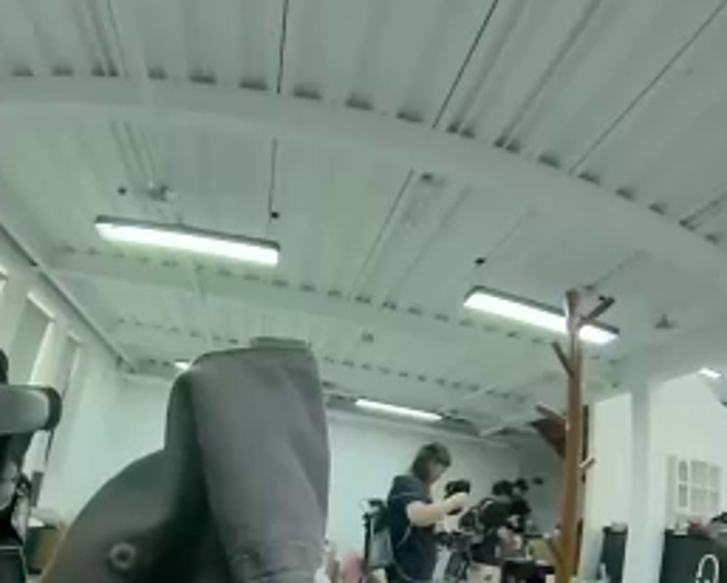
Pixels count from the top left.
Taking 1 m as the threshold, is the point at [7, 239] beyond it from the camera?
Yes.
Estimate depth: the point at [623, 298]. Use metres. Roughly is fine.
3.2 m.
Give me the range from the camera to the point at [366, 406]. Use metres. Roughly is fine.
5.0 m.
